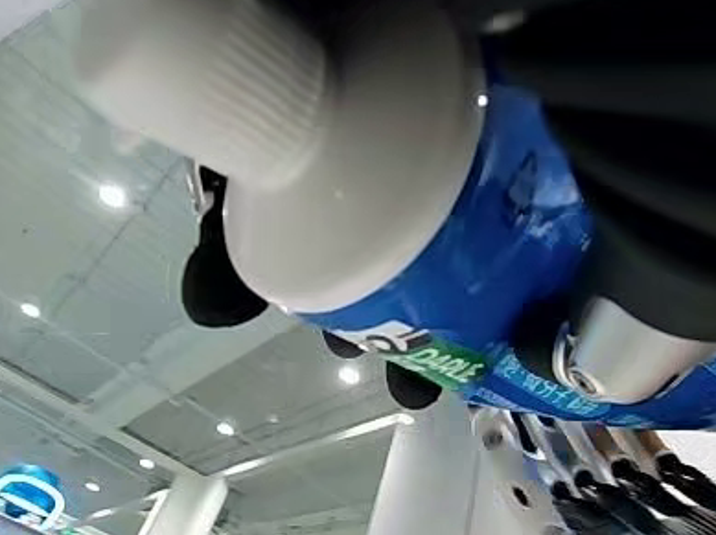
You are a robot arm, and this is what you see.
| nearer item, the spot at pixel (479, 420) vs the spot at pixel (665, 359) | The spot at pixel (665, 359). |
| dist the spot at pixel (479, 420) to the spot at pixel (529, 401) | 65 mm. |
| lens-to-spot at pixel (214, 214) distance | 124 mm. |
| the spot at pixel (529, 401) depth from viewpoint | 118 mm. |
| camera proximity the spot at pixel (691, 359) vs the spot at pixel (623, 471) | The spot at pixel (691, 359). |
| camera-to-spot at pixel (427, 223) distance | 73 mm. |
| distance between the spot at pixel (691, 359) and the spot at pixel (623, 471) | 119 mm. |
